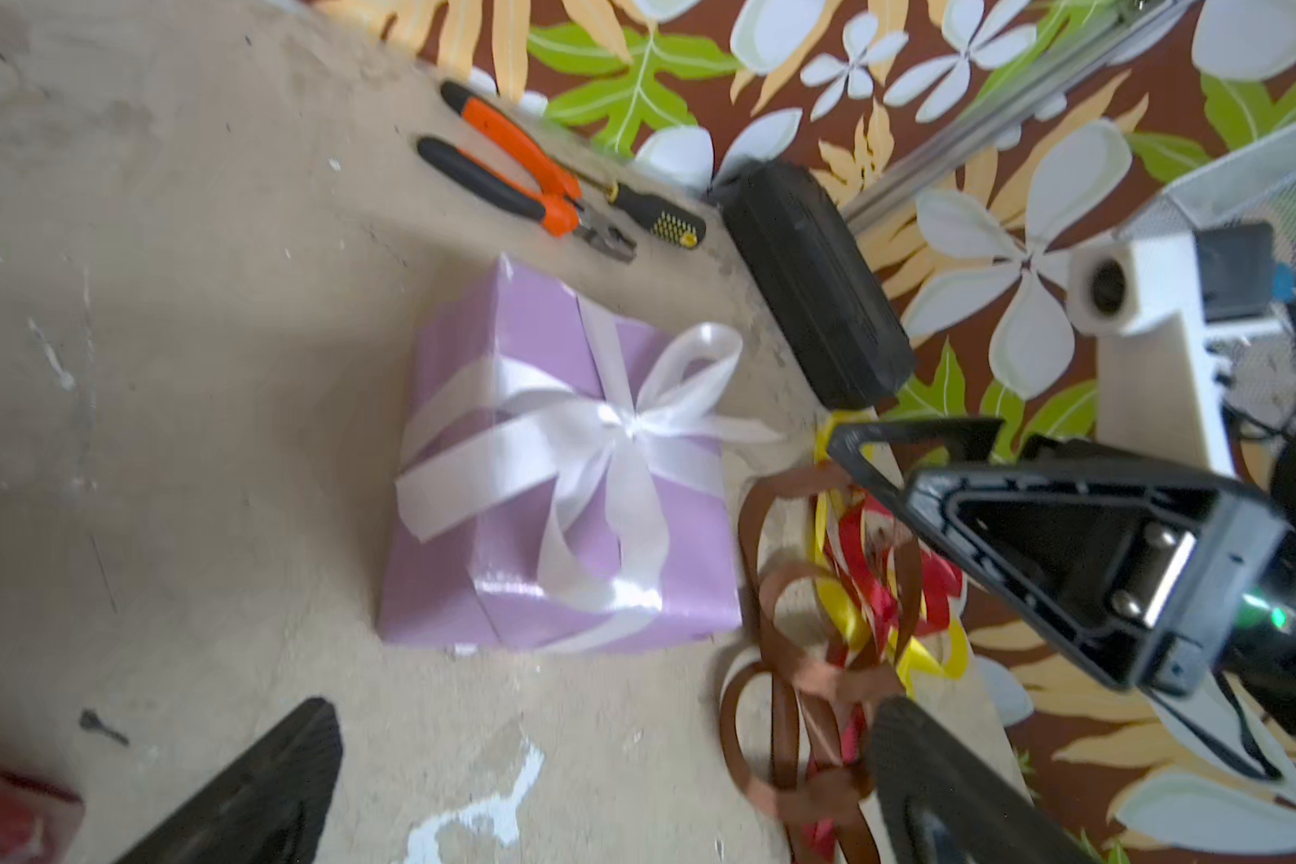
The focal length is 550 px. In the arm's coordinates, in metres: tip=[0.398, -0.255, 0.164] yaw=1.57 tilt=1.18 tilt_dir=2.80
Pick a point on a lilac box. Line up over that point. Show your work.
Lilac box: pixel (463, 596)
Spot straight below the gripper: (346, 771)
Gap right in the image ≈ 0.003 m
Gap up in the image ≈ 0.041 m
Image right, in the arm's axes = (cos(yaw), sin(yaw)) = (cos(1.57), sin(1.57)) = (0.001, 1.000)
Image up, in the arm's axes = (-sin(yaw), cos(yaw)) = (-1.000, 0.001)
Move = gap right * image right + gap up * image up = 0.003 * (0.001, 1.000) + 0.041 * (-1.000, 0.001) = (-0.041, 0.003) m
Target = tip + move = (0.398, -0.255) + (-0.041, 0.003) = (0.357, -0.252) m
Length of the move = sqrt((-0.041)^2 + 0.003^2) = 0.041 m
Lined up before the move (within 0.02 m)? 0.041 >= 0.02, so no
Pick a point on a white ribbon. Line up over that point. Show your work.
White ribbon: pixel (571, 439)
Spot straight below the gripper: (346, 771)
Gap right in the image ≈ 0.027 m
Gap up in the image ≈ 0.094 m
Image right, in the arm's axes = (cos(yaw), sin(yaw)) = (cos(1.57), sin(1.57)) = (0.001, 1.000)
Image up, in the arm's axes = (-sin(yaw), cos(yaw)) = (-1.000, 0.001)
Move = gap right * image right + gap up * image up = 0.027 * (0.001, 1.000) + 0.094 * (-1.000, 0.001) = (-0.094, 0.027) m
Target = tip + move = (0.398, -0.255) + (-0.094, 0.027) = (0.304, -0.228) m
Length of the move = sqrt((-0.094)^2 + 0.027^2) = 0.098 m
Lined up before the move (within 0.02 m)? 0.098 >= 0.02, so no
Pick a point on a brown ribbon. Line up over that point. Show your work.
Brown ribbon: pixel (810, 687)
Spot straight below the gripper: (346, 771)
Gap right in the image ≈ 0.241 m
Gap up in the image ≈ 0.045 m
Image right, in the arm's axes = (cos(yaw), sin(yaw)) = (cos(1.57), sin(1.57)) = (0.001, 1.000)
Image up, in the arm's axes = (-sin(yaw), cos(yaw)) = (-1.000, 0.001)
Move = gap right * image right + gap up * image up = 0.241 * (0.001, 1.000) + 0.045 * (-1.000, 0.001) = (-0.045, 0.241) m
Target = tip + move = (0.398, -0.255) + (-0.045, 0.241) = (0.353, -0.014) m
Length of the move = sqrt((-0.045)^2 + 0.241^2) = 0.245 m
Lined up before the move (within 0.02 m)? 0.245 >= 0.02, so no
